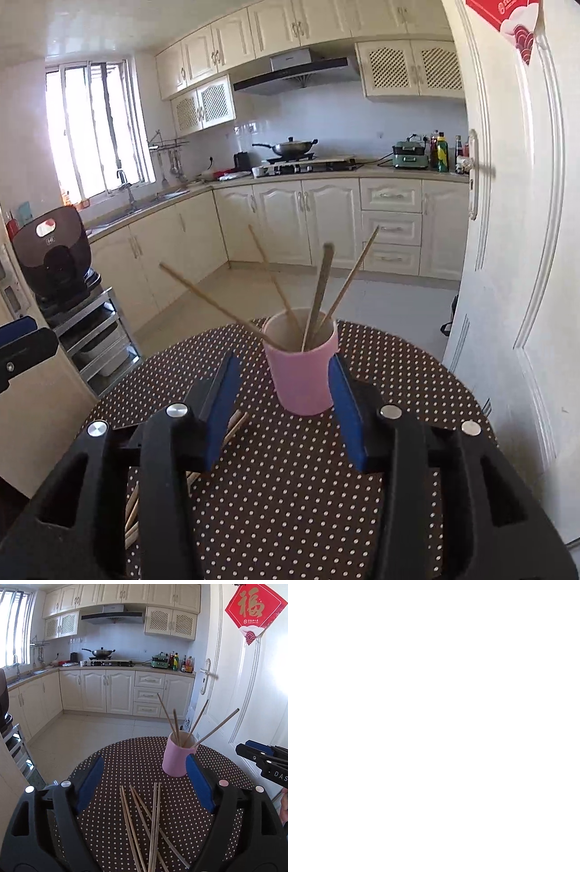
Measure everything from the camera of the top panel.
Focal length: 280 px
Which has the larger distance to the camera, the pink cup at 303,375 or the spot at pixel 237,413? It would be the spot at pixel 237,413.
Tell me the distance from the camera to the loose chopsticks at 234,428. Close to 29.1 cm.
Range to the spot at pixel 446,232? It's about 148.1 cm away.
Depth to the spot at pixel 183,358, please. Roughly 42.3 cm from the viewpoint.
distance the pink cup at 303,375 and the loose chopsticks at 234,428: Estimated: 11.3 cm.
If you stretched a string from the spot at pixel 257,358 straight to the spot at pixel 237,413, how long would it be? Roughly 10.8 cm in a straight line.
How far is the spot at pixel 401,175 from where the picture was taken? Approximately 143.9 cm.
